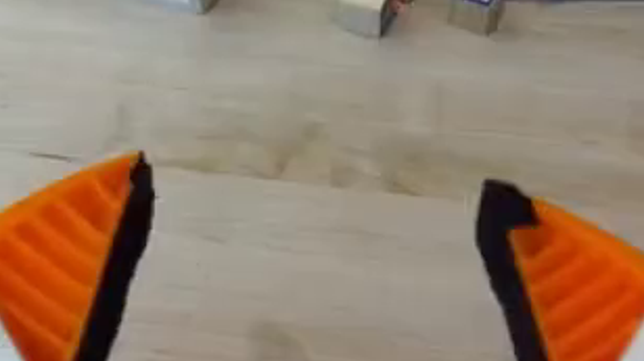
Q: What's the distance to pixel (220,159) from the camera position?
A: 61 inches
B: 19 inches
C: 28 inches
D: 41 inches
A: B
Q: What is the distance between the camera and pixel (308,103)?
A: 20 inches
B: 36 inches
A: A
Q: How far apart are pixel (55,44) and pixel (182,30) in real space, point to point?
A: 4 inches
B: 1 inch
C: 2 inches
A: A
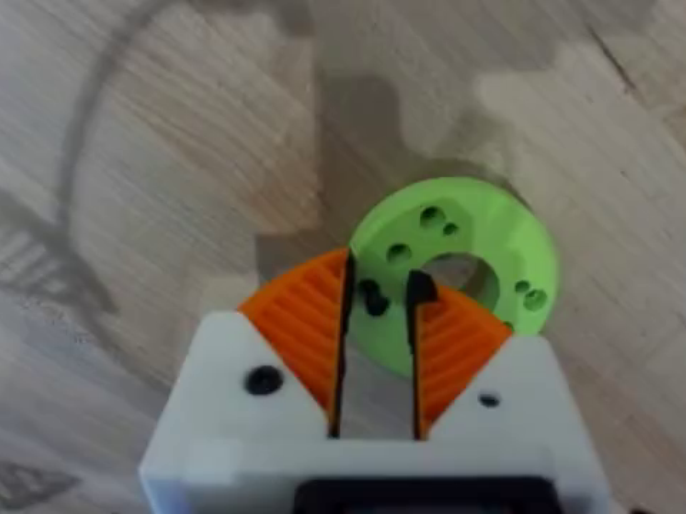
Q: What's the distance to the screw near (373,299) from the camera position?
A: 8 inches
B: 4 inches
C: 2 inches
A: A
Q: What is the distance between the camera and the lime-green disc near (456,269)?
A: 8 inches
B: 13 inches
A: A
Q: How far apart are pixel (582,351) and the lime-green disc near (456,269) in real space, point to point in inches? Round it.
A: 3 inches
